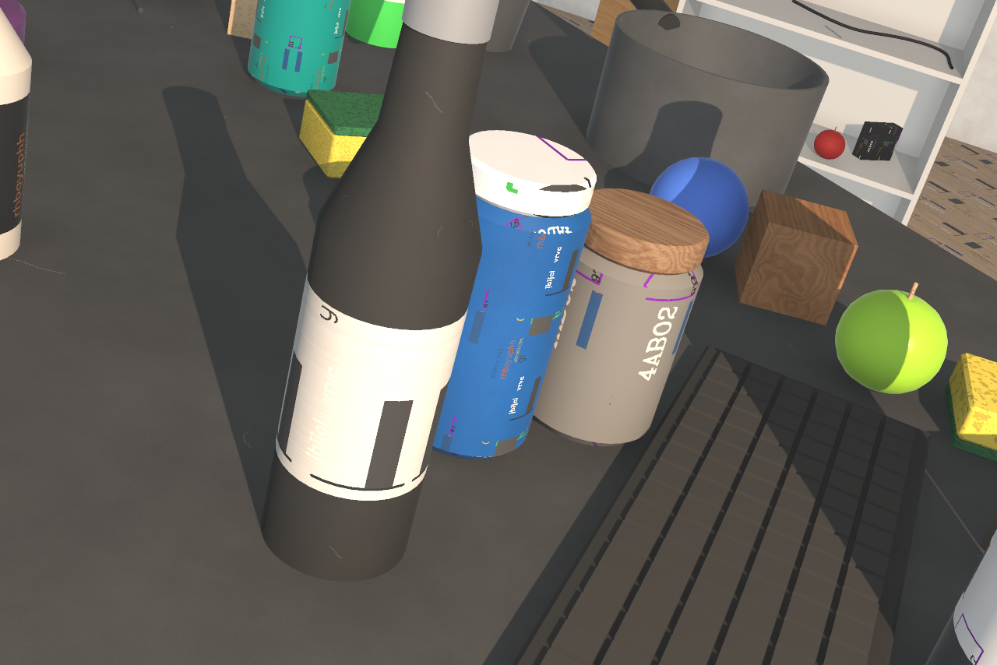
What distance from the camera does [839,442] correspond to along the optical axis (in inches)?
25.99

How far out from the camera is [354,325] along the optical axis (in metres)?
0.446

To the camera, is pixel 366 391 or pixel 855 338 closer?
pixel 366 391

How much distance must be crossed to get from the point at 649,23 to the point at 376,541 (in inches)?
26.16

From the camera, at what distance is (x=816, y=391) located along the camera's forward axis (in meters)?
0.704

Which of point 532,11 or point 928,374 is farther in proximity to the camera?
point 532,11

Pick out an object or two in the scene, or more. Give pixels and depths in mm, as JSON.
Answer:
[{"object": "jar", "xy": [622, 318], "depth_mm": 587}, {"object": "pot", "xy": [700, 106], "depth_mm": 926}]

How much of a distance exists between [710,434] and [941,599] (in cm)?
12.9

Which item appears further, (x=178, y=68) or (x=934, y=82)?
(x=934, y=82)

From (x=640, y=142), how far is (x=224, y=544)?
55.0 cm

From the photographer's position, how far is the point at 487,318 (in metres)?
0.550

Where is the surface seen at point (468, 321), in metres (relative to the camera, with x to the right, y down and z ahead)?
(-0.013, -0.005, 0.553)

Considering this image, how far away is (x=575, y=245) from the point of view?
1.798 ft

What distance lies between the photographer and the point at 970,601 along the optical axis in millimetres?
491

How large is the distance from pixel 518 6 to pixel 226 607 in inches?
31.28

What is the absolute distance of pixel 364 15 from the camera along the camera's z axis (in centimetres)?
109.5

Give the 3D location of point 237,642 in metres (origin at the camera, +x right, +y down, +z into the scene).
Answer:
(-0.093, 0.111, 0.459)

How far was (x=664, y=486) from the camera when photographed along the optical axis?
0.581 metres
